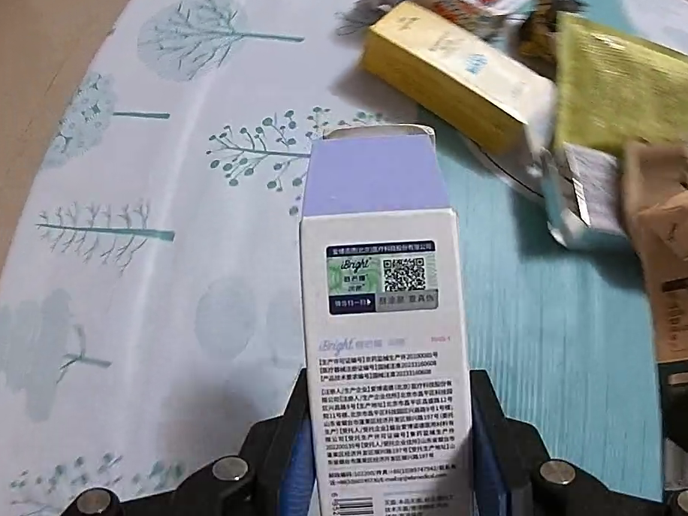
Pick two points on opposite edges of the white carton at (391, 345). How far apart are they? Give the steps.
Real size ≈ 3.5 cm
Edges: (306, 352), (465, 340)
Size in pixels = √((465 − 306)² + (352 − 340)²) = 159 px
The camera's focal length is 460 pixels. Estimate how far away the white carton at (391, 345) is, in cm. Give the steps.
Distance = focal length × real size ÷ size in pixels = 460 × 3.5 ÷ 159 = 10.1 cm
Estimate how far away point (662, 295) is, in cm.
13.3
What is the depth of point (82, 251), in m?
0.210
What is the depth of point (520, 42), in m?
0.320
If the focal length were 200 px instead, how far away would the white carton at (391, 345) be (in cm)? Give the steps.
Distance = focal length × real size ÷ size in pixels = 200 × 3.5 ÷ 159 = 4.4 cm
